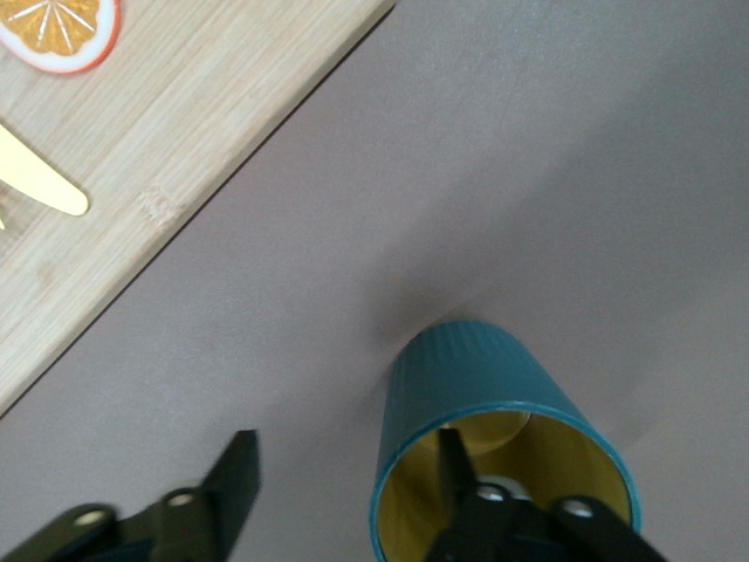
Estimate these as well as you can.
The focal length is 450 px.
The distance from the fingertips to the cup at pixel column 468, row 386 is 0.051 metres.
